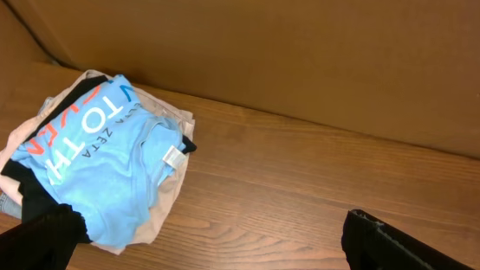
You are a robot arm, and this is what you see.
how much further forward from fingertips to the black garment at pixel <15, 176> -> Moving straight along its axis, the tool tip reaches the level of the black garment at pixel <15, 176> after 26.6 centimetres.
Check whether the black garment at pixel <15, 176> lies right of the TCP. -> no
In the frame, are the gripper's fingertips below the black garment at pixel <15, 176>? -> Yes.
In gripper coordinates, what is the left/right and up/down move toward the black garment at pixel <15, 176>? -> To center the black garment at pixel <15, 176> on the tool axis, the gripper moves 29.3 centimetres left and 18.7 centimetres down.
